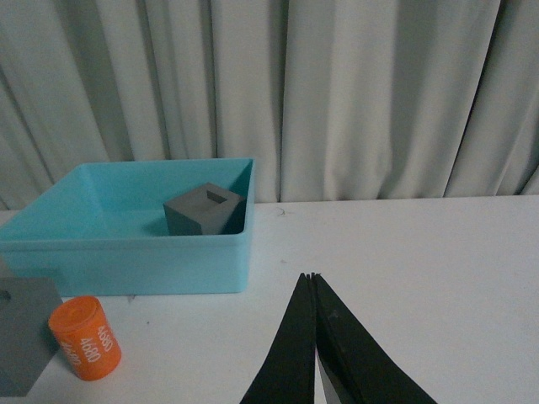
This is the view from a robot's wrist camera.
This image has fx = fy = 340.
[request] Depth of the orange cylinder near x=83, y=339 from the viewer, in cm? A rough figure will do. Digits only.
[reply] 32
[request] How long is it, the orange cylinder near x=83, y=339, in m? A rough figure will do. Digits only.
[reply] 0.09
